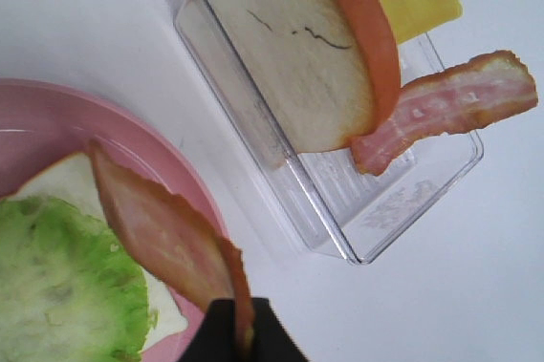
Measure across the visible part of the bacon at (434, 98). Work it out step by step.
Real size ~ 4.1 cm
Edges: (425, 76), (449, 132)
Size in the image = sqrt((449 - 425)**2 + (132 - 76)**2) = 61 px
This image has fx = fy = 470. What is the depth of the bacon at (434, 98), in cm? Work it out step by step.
Depth = focal length * real size / size in the image = 470 * 4.1 / 61 = 31.6 cm
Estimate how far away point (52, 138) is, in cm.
23.6
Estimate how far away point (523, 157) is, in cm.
41.6
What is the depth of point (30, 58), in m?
0.249
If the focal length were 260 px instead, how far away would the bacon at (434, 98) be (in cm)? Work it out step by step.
Depth = focal length * real size / size in the image = 260 * 4.1 / 61 = 17.5 cm
